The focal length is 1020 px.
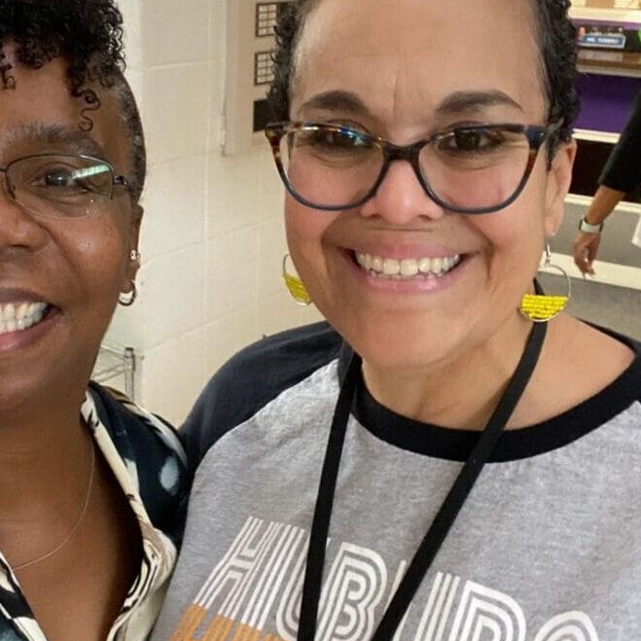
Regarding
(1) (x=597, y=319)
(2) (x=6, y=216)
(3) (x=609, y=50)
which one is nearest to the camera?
(2) (x=6, y=216)

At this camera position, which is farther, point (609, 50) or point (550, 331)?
point (609, 50)

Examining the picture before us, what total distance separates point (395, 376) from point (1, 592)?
47 cm

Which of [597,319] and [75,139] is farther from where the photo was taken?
[597,319]

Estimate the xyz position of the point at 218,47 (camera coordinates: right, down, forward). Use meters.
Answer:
(-0.25, -0.66, 2.50)

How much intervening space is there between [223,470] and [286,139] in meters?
0.43

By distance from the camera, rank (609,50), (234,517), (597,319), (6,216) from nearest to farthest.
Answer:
1. (6,216)
2. (234,517)
3. (597,319)
4. (609,50)

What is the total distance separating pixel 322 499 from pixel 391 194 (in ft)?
1.13

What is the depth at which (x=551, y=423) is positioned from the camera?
104 centimetres

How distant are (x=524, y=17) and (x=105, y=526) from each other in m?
0.76

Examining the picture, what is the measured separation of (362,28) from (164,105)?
1454mm

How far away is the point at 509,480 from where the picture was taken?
102cm

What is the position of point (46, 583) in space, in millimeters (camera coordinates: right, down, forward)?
(-312, 298, 1139)

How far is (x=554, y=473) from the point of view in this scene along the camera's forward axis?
3.33ft

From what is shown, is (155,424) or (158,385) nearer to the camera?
(155,424)

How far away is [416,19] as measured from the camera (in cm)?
99

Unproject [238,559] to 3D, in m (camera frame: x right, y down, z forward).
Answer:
(-0.09, 0.28, 1.16)

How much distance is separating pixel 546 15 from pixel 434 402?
419 millimetres

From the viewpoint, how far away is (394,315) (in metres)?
1.05

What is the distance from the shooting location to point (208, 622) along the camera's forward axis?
113cm

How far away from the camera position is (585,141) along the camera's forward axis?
227 inches

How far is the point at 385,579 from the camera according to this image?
105 cm

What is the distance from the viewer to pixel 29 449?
1.14 m
